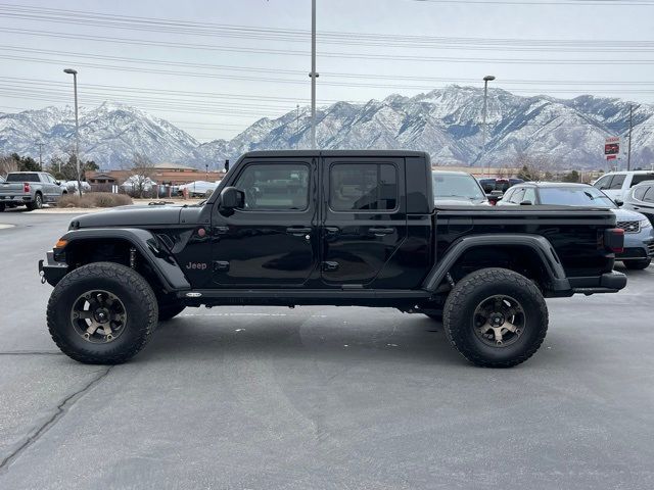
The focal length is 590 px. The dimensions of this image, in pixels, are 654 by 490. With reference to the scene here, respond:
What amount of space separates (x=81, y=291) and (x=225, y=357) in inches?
57.9

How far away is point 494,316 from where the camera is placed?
17.8 ft

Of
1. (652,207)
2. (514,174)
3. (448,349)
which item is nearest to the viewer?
(448,349)

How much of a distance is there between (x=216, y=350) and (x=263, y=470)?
2.64 metres

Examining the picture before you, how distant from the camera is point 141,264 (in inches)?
233

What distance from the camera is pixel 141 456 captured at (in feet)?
12.0

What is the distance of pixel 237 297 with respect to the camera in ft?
18.3

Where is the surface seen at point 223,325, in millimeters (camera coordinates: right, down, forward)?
(-1248, 965, 7102)

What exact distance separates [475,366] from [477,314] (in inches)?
19.1

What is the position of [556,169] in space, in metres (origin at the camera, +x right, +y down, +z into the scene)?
(27.65, -9.05, 71.12)

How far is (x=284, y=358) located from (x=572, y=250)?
2930 millimetres

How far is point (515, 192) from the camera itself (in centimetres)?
1351

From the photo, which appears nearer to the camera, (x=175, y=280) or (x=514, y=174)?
(x=175, y=280)

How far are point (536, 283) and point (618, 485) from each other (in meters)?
2.83

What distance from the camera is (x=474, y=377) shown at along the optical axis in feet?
17.1

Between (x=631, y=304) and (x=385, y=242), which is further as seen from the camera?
(x=631, y=304)

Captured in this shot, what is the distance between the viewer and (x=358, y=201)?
18.4ft

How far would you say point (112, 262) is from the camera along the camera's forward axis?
5.77 meters

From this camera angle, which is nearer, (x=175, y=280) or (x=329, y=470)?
(x=329, y=470)

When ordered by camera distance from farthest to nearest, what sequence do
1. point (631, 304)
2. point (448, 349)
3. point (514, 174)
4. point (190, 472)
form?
point (514, 174) > point (631, 304) > point (448, 349) > point (190, 472)

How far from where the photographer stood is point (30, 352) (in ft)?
19.2

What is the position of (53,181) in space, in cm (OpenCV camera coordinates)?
(-1501, -351, 3241)

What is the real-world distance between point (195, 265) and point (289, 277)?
894 millimetres
